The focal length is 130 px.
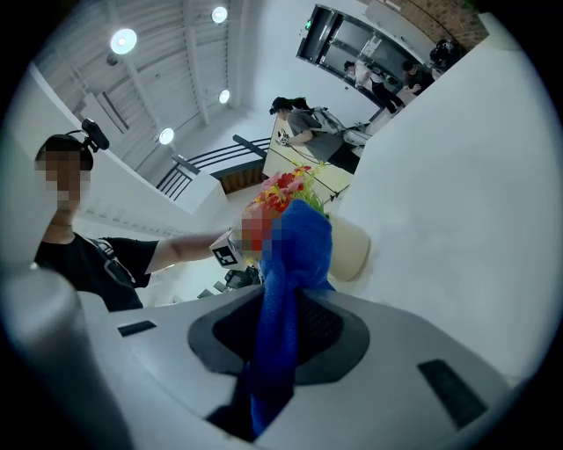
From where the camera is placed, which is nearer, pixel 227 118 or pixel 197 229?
pixel 197 229

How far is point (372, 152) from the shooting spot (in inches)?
15.17

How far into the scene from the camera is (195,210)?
109.72 inches

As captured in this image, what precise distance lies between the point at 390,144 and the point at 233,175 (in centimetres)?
387.7

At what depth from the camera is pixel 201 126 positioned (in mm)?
4484

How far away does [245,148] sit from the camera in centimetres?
356.2

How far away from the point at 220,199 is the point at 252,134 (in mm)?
3250

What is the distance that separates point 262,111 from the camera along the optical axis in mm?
4816

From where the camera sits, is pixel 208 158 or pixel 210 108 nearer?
pixel 208 158

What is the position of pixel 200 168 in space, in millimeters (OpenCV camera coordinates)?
(-2248, -1475, 3163)

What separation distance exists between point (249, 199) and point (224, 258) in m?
4.369

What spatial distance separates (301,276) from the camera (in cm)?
9.8

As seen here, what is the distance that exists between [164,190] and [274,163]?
2966mm

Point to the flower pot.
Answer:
(352, 250)

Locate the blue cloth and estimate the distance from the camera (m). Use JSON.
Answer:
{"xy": [296, 256], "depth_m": 0.101}

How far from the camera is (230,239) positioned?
0.933 ft

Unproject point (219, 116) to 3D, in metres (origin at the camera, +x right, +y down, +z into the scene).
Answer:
(-2.851, -4.819, 4.770)

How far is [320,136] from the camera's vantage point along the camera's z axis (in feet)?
3.506

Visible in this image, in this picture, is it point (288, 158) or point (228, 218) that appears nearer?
point (288, 158)
